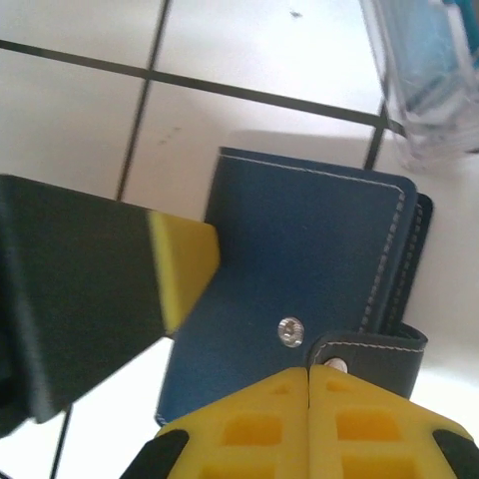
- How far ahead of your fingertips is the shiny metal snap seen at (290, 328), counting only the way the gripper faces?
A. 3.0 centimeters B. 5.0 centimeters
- A
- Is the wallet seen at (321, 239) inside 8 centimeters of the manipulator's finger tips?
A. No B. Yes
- B
